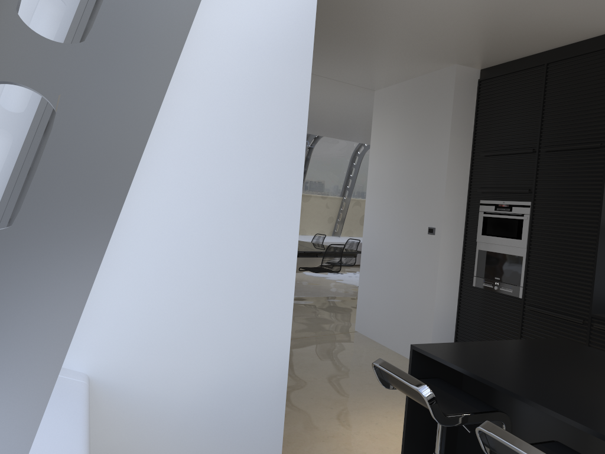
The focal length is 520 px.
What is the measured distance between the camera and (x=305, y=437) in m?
3.36

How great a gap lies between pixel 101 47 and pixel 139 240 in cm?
174

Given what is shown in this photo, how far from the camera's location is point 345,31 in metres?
4.23

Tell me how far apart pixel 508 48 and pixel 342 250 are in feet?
14.5

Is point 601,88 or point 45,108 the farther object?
point 601,88

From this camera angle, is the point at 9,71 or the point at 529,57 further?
the point at 529,57

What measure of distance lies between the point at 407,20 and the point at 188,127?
218 centimetres

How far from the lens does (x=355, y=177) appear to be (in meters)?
12.9

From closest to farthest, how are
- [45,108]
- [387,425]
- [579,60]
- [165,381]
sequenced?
[45,108]
[165,381]
[387,425]
[579,60]

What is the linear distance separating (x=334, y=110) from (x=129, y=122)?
716cm

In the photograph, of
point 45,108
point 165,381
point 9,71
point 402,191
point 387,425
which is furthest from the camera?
point 402,191

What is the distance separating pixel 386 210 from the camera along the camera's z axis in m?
5.90

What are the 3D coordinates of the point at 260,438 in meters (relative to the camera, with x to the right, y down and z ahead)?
(-0.22, 1.11, 2.74)

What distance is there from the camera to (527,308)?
432 centimetres

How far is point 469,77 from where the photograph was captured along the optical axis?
4.97 metres

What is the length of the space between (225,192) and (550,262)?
287 cm

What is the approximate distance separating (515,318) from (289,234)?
8.73 ft

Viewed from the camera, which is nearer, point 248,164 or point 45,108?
point 45,108

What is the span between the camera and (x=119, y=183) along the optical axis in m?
0.82

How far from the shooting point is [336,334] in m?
6.11

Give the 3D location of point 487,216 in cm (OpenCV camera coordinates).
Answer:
(169, -9, 480)

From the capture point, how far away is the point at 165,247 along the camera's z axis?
8.17 feet

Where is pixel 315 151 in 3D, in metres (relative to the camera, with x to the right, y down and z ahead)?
(0.31, -1.76, 12.26)
